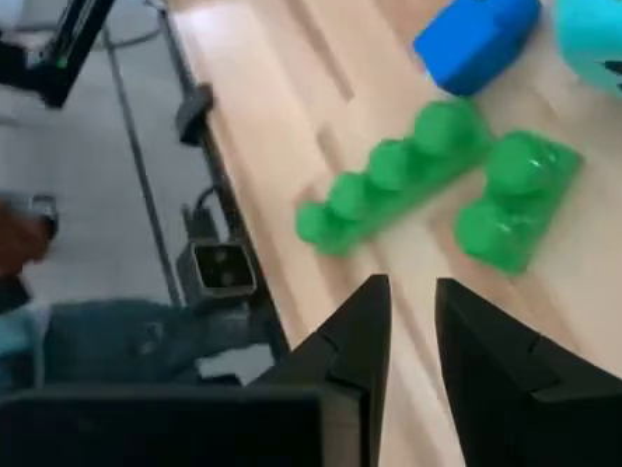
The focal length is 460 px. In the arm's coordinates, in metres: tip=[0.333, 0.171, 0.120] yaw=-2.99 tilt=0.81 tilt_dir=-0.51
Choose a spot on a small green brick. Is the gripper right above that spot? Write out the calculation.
Small green brick: at (418, 163)
Where the gripper would land: (572, 279)
Gap right in the picture ≈ -0.064 m
Gap up in the picture ≈ 0.057 m
Picture right, in the arm's axes = (cos(yaw), sin(yaw)) = (cos(-2.99), sin(-2.99)) = (-0.989, -0.151)
Picture up, in the arm's axes = (-sin(yaw), cos(yaw)) = (0.151, -0.989)
Move = gap right × picture right + gap up × picture up = -0.064 × (-0.989, -0.151) + 0.057 × (0.151, -0.989) = (0.072, -0.047) m
New position = tip + move = (0.333, 0.171) + (0.072, -0.047) = (0.405, 0.124) m
Distance to move = √(0.072² + (-0.047)²) = 0.086 m
Lined up (within 0.02 m)? 0.086 ≥ 0.02, so no
